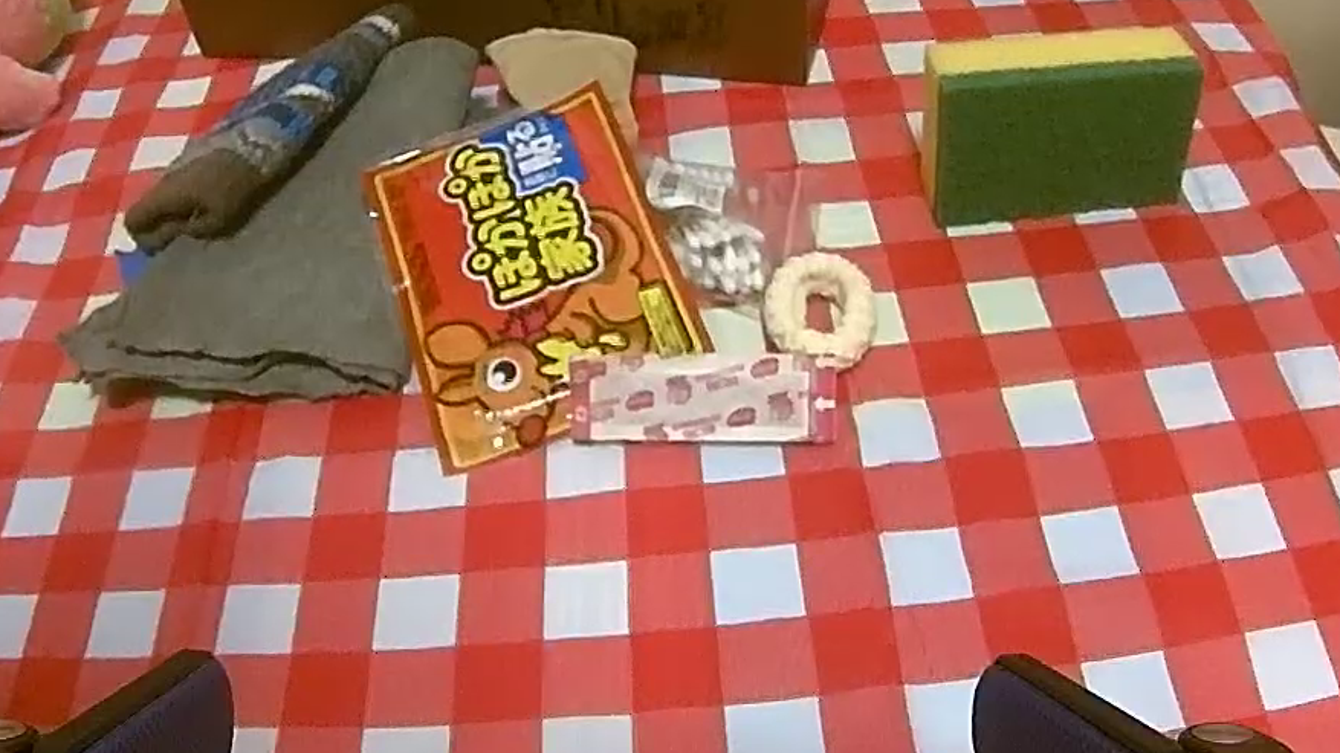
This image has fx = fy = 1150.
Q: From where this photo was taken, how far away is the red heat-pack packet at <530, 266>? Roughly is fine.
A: about 43 centimeters
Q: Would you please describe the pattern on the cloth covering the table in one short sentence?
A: It has a red and white checked pattern.
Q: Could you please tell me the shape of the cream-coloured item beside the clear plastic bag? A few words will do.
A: A round ring
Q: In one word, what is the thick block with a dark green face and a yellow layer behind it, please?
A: Sponge
